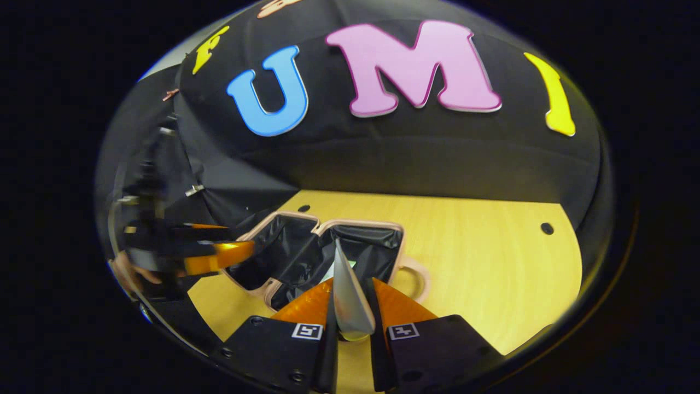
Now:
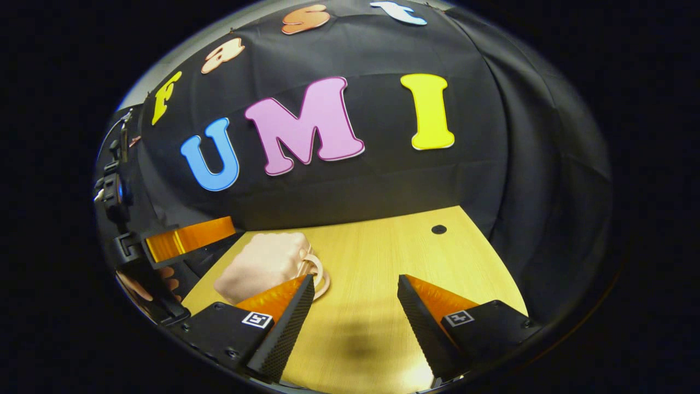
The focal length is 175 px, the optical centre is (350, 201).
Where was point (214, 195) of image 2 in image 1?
[266, 142]
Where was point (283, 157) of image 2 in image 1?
[382, 93]
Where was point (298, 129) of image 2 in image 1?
[411, 62]
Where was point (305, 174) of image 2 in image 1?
[411, 122]
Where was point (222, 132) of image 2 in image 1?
[288, 61]
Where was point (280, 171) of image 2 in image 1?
[375, 111]
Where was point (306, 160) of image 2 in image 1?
[419, 101]
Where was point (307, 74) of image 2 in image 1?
[416, 9]
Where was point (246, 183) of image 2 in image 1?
[316, 126]
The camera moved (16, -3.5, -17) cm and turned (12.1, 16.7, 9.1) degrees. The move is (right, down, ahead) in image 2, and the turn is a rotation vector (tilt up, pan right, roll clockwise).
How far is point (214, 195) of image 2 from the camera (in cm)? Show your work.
Same point in image 1: (266, 142)
Lens distortion: too large to triangulate
Depth by eye ≈ 63.1 cm
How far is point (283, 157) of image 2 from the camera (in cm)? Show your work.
Same point in image 1: (382, 93)
Lens distortion: too large to triangulate
Depth by eye ≈ 54.1 cm
